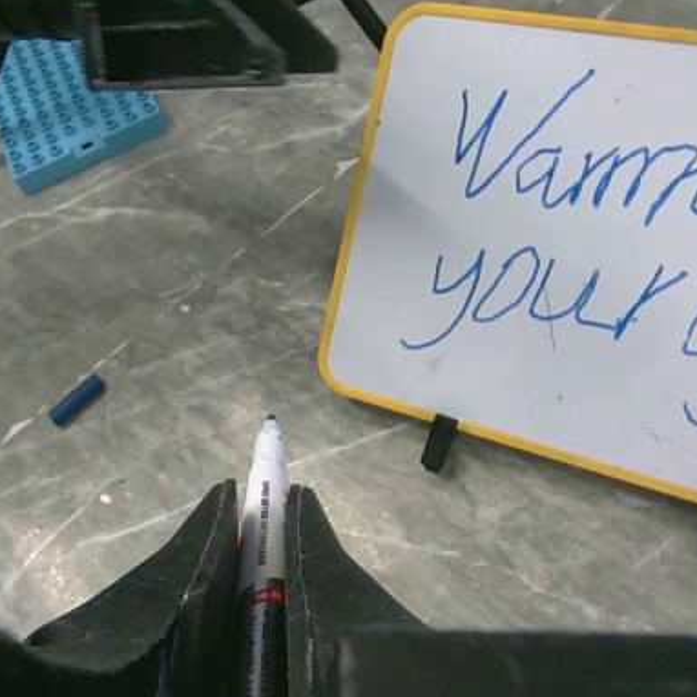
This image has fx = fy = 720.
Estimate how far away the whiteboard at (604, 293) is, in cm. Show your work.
Real span ≈ 21.4 cm
Edges: (587, 468), (632, 25)
Span in the image = √((632 - 587)² + (468 - 25)²) = 445 px
Depth = focal length × real span / span in the image = 720 × 21.4 / 445 = 34.6 cm
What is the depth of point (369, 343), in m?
0.413
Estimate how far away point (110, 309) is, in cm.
51.0
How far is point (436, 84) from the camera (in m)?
0.369
